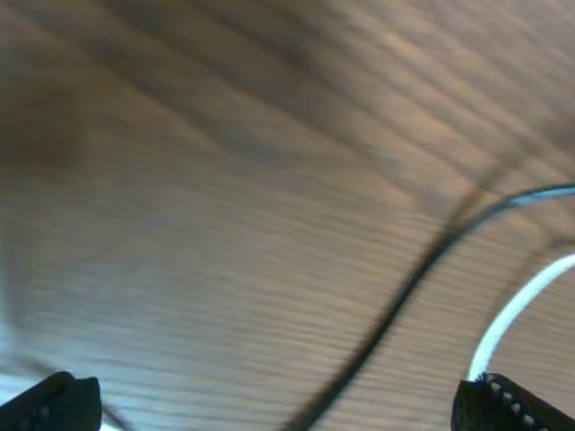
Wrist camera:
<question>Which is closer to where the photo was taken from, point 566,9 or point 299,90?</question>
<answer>Point 299,90.</answer>
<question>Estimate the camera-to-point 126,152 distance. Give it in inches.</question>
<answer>6.0 inches.</answer>
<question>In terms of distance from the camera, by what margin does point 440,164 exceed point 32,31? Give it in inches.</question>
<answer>2.6 inches.</answer>
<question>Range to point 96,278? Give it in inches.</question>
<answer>6.0 inches.</answer>
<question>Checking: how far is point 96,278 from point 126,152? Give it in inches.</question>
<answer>1.6 inches.</answer>
